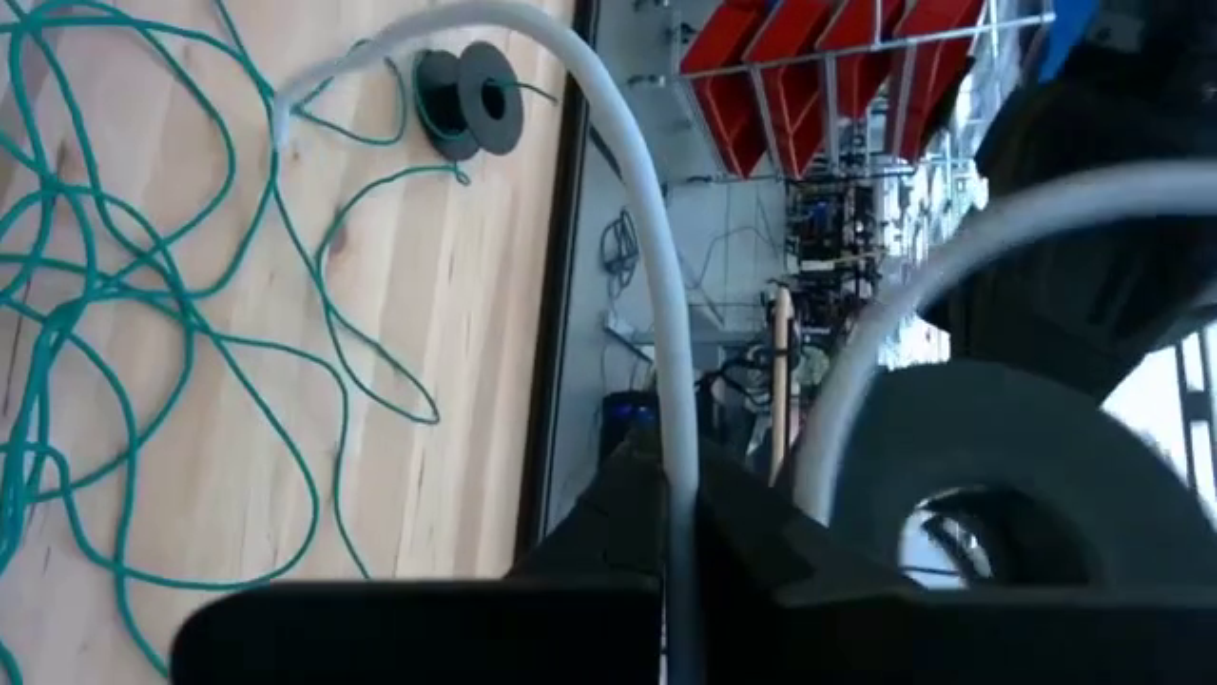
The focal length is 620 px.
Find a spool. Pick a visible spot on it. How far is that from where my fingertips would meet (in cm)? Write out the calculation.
Where the fingertips would meet: pixel (671, 450), depth ≈ 10.9 cm
Spool: pixel (470, 103), depth ≈ 36.5 cm
Forward = object depth − fingertip depth = 36.5 − 10.9 = 25.6 cm
Right of the fingertips ≈ -9.5 cm
Down from the fingertips ≈ -16.3 cm
Distance = √(forward² + right² + down²) = √(25.6² + (-9.5)² + (-16.3)²) = 31.8 cm
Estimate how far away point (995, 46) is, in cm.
271.3
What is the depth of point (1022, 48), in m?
2.65
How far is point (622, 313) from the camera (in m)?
2.89
